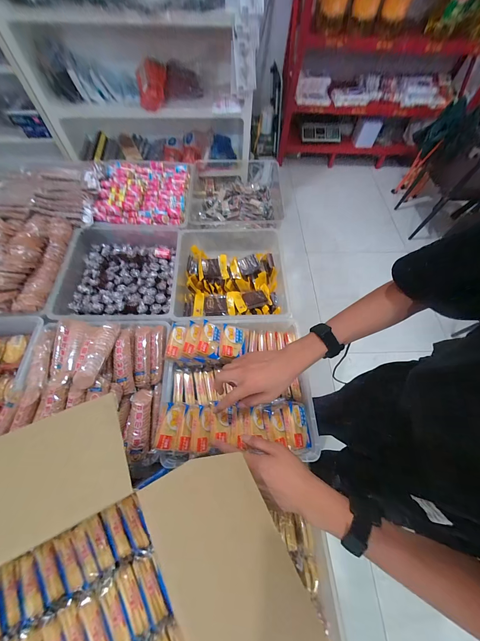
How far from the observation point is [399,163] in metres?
1.669

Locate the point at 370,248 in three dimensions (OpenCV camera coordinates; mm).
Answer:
(838, -461, 1552)

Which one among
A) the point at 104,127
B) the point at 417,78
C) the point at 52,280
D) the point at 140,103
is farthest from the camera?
the point at 417,78

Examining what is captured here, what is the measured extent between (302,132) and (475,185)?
1055mm

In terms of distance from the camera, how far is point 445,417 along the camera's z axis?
37.9cm

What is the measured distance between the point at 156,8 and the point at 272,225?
0.703m

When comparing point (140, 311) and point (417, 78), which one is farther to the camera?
point (417, 78)

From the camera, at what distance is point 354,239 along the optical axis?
1.631m

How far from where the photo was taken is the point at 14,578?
327 millimetres

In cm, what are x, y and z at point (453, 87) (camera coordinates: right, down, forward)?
(122.9, -133.6, 138.0)

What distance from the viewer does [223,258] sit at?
69.8 centimetres

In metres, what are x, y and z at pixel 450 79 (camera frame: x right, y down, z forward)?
(1.187, -1.355, 1.352)

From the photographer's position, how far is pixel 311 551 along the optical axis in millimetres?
447

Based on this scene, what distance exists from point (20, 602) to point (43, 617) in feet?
0.122

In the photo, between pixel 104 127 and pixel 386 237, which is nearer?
pixel 104 127

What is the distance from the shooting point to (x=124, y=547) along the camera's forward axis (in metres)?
0.349

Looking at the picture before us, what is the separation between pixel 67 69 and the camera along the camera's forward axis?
33.87 inches

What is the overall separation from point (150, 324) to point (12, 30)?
1044mm

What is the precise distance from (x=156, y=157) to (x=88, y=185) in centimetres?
70.6

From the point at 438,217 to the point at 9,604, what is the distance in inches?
85.64

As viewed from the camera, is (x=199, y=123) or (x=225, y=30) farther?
(x=199, y=123)

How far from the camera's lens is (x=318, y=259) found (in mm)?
1568

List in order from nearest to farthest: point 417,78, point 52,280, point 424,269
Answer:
point 424,269 → point 52,280 → point 417,78
